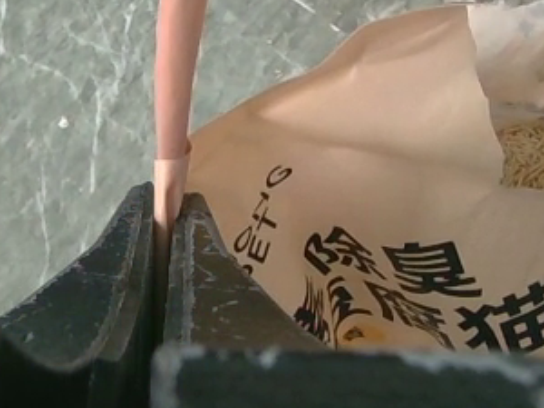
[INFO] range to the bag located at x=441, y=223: 0.18 metres.
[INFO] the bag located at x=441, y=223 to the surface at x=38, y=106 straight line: 0.44 metres.
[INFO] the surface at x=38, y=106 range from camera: 0.54 metres.
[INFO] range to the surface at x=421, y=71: 0.15 metres.
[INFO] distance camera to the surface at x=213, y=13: 0.50 metres.
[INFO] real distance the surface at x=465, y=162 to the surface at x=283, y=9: 0.34 metres.
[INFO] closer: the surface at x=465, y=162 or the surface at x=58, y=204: The surface at x=465, y=162.
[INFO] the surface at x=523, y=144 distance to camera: 0.22 metres.
